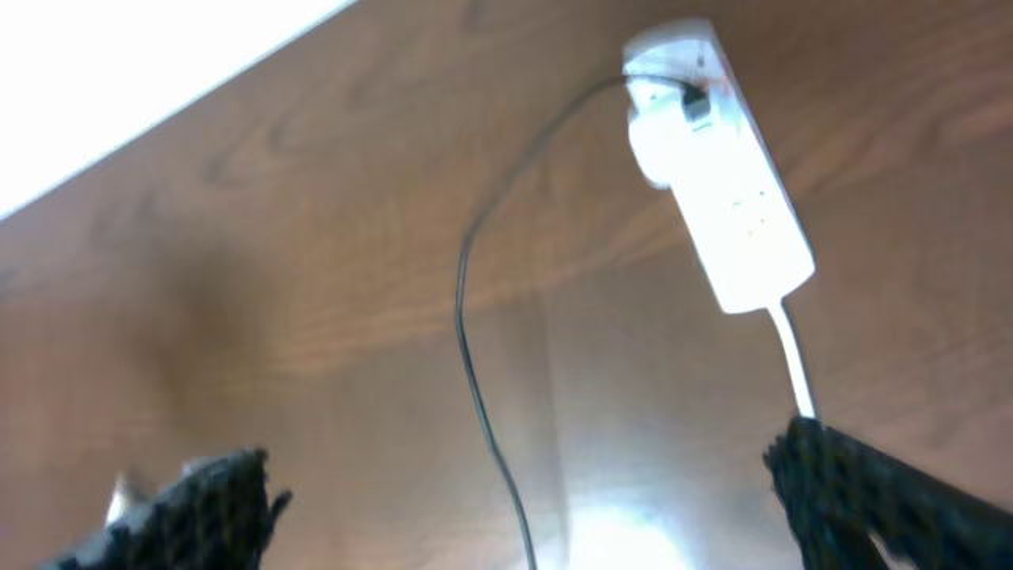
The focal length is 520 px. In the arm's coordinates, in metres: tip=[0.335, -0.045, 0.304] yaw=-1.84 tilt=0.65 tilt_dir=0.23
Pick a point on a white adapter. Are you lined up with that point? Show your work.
White adapter: at (698, 143)
Spot straight below the gripper: (645, 381)
Error right in the image ≈ 0.044 m
Error up in the image ≈ 0.157 m
Image right, in the arm's axes = (cos(yaw), sin(yaw)) = (cos(-1.84), sin(-1.84)) = (-0.266, -0.964)
Image up, in the arm's axes = (-sin(yaw), cos(yaw)) = (0.964, -0.266)
Move = error right × image right + error up × image up = 0.044 × (-0.266, -0.964) + 0.157 × (0.964, -0.266) = (0.140, -0.084) m
Target = tip + move = (0.335, -0.045) + (0.140, -0.084) = (0.475, -0.129) m
Length of the move = √(0.140² + (-0.084)²) = 0.163 m
Lined up (within 0.02 m)? 0.163 ≥ 0.02, so no
